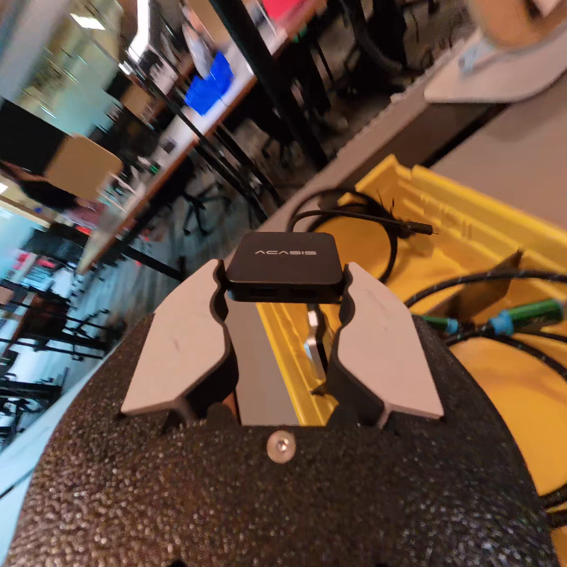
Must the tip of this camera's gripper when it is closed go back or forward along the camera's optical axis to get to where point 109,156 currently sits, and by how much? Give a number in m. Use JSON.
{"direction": "forward", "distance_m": 1.156}

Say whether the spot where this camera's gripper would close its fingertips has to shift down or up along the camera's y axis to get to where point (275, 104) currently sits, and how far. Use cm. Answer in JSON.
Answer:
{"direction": "up", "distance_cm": 42.2}

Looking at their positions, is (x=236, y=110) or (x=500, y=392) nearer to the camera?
(x=500, y=392)

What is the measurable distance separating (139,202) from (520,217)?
1.628 meters

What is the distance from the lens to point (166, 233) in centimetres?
308.2

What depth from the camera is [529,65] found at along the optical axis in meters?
0.308

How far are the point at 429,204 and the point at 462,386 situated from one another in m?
0.222

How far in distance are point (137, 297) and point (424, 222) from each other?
3.125m

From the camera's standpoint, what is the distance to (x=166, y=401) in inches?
2.40

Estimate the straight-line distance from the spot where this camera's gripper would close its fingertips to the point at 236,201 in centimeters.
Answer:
233.6

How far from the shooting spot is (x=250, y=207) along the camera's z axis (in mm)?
2032

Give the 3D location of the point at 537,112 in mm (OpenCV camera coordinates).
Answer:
(302, -203, 282)

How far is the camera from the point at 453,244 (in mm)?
245

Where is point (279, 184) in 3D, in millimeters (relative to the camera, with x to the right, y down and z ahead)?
(-33, -824, 1971)

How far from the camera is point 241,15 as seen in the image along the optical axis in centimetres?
44.9

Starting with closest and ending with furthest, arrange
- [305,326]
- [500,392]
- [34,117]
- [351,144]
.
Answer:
[500,392] → [305,326] → [351,144] → [34,117]

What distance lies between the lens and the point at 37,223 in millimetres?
4823

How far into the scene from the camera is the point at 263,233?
146mm

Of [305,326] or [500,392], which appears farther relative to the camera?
[305,326]

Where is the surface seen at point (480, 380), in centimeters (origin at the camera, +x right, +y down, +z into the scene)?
(17.4, 8.6, 21.1)

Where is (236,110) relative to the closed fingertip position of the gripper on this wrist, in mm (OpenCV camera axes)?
(-257, -929, 1151)

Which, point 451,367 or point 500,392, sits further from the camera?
point 500,392

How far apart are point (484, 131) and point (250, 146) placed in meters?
2.706

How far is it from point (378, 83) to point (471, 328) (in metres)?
2.176

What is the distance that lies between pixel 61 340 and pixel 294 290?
3.282 meters

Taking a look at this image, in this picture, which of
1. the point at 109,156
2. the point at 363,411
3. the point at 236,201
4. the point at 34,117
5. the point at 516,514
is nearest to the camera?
the point at 516,514

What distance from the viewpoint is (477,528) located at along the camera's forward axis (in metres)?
0.039
